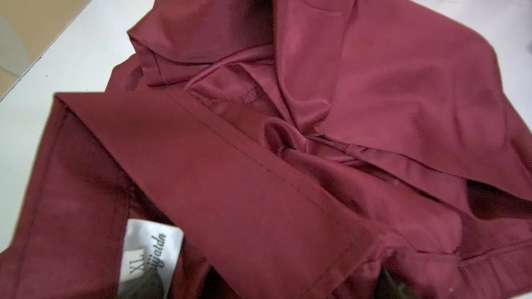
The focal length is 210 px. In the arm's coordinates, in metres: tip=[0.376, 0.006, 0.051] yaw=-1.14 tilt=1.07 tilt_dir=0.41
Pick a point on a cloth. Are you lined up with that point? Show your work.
Cloth: pixel (360, 101)
Going straight down, the gripper lands at: (263, 292)
Gap right in the picture ≈ 0.059 m
Gap up in the picture ≈ 0.092 m
Picture right, in the arm's axes = (cos(yaw), sin(yaw)) = (cos(-1.14), sin(-1.14)) = (0.418, -0.909)
Picture up, in the arm's axes = (-sin(yaw), cos(yaw)) = (0.909, 0.418)
Move = gap right × picture right + gap up × picture up = 0.059 × (0.418, -0.909) + 0.092 × (0.909, 0.418) = (0.108, -0.015) m
Target = tip + move = (0.376, 0.006) + (0.108, -0.015) = (0.484, -0.009) m
Distance to move = √(0.108² + (-0.015)²) = 0.109 m
Lined up (within 0.02 m)? 0.109 ≥ 0.02, so no
